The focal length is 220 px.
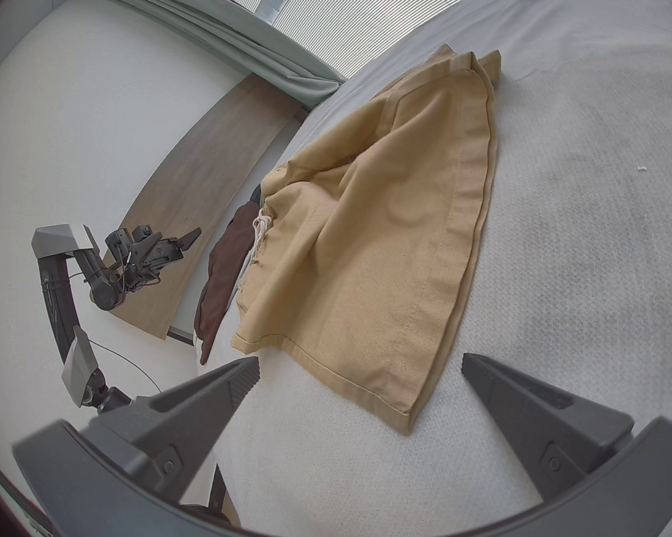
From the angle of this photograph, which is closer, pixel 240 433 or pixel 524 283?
pixel 524 283

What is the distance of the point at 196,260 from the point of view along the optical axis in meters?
0.884

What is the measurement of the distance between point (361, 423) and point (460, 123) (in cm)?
19.8

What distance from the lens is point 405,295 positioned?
11.7cm

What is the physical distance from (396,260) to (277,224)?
0.261 meters

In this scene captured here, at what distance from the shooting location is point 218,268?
52.0cm

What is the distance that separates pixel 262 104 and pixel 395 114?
1.325m

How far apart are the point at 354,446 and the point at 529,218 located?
14.3cm

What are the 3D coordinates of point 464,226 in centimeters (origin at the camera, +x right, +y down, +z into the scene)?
(6.8, -2.2, 10.2)

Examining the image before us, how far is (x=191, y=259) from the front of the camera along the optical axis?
0.873m

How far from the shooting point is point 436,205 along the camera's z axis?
0.404 feet

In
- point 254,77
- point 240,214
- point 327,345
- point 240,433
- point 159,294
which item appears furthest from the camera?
point 254,77

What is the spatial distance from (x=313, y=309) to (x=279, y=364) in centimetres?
6.5

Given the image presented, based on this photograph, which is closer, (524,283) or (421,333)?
(524,283)

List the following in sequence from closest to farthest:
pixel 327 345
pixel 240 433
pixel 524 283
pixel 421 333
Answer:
pixel 524 283 < pixel 421 333 < pixel 327 345 < pixel 240 433

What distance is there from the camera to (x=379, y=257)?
0.483ft

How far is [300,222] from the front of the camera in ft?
0.690

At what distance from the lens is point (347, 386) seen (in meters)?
0.120

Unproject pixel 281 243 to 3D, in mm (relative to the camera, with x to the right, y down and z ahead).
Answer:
(-83, -38, 328)

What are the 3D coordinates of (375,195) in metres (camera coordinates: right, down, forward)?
(0.029, -0.054, 0.155)

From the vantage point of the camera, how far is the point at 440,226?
4.54 inches

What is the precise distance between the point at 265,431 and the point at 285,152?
3.464 feet

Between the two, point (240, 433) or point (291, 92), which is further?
point (291, 92)
